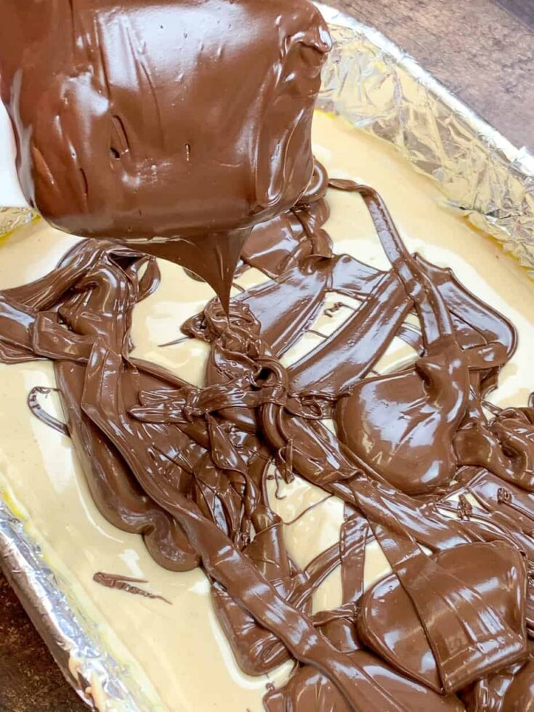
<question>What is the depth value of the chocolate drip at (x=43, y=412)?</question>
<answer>approximately 19.2 inches</answer>
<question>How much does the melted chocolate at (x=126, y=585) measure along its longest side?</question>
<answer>approximately 1.4 inches</answer>
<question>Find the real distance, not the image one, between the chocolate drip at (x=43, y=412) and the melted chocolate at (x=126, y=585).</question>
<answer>approximately 3.5 inches</answer>
